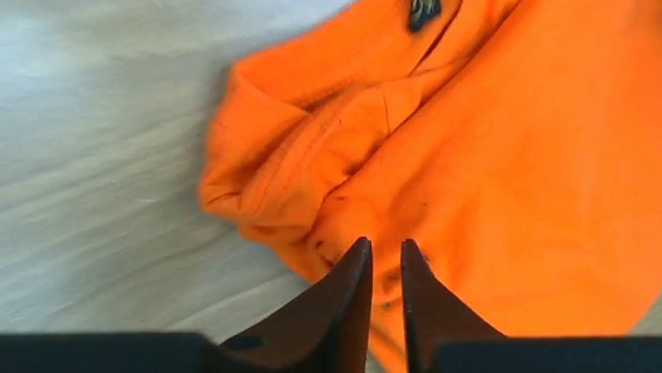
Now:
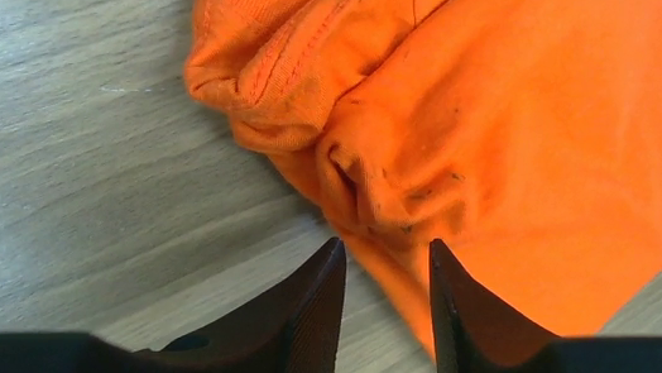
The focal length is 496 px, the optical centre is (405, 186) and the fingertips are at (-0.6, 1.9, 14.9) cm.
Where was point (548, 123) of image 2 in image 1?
[511, 206]
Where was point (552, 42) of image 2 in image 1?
[509, 139]
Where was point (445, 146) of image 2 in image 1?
[417, 233]
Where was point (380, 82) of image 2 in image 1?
[361, 182]
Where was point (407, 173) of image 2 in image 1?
[385, 257]
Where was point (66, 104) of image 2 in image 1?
[106, 214]
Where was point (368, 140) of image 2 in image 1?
[351, 231]
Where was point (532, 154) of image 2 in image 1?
[496, 234]
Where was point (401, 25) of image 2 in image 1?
[377, 135]
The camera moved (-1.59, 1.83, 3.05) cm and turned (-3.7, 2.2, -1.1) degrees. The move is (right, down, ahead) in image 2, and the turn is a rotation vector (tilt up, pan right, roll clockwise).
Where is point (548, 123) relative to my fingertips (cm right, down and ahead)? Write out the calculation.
Same point in image 1: (511, 206)
Lens distortion: small
Corrected for the turn = (511, 206) rotated by (3.7, -2.2, 1.1) degrees = (491, 176)
Parallax in x = 491 - 548 = -57 px
Pixels from centre = 491 - 405 = 86 px
Depth = (focal length × move right - pixels from centre × move ahead) / parallax = (496 × (-1.59) - 86 × 3.05) / (-57) = (-788.64 - 262.3) / (-57) = -1050.94 / (-57) = 18.4 cm
Right of the camera = (x - centre x) × depth / focal length = (548 - 405) × 18.4 / 496 = 5.3 cm
Down from the camera = (y - centre y) × depth / focal length = (123 - 186) × 18.4 / 496 = -2.3 cm
Offset = (right, down, depth) - fingertips = (5.3, -2.3, 18.4) - (-0.6, 1.9, 14.9) = (5.9, -4.2, 3.5) cm
Would the fingertips close on that exact spot? no
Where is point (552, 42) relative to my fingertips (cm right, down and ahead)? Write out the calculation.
Same point in image 1: (509, 139)
Lens distortion: small
Corrected for the turn = (509, 139) rotated by (3.7, -2.2, 1.1) degrees = (491, 109)
Parallax in y = 109 - 42 = 67 px
Pixels from centre = 109 - 186 = -77 px
Depth = (focal length × move down - pixels from centre × move ahead) / parallax = (496 × 1.83 - (-77) × 3.05) / 67 = (907.68 - (-234.85)) / 67 = 1142.53 / 67 = 17.1 cm
Right of the camera = (x - centre x) × depth / focal length = (552 - 405) × 17.1 / 496 = 5.1 cm
Down from the camera = (y - centre y) × depth / focal length = (42 - 186) × 17.1 / 496 = -5.0 cm
Offset = (right, down, depth) - fingertips = (5.1, -5.0, 17.1) - (-0.6, 1.9, 14.9) = (5.7, -6.9, 2.2) cm
Would the fingertips close on that exact spot? no
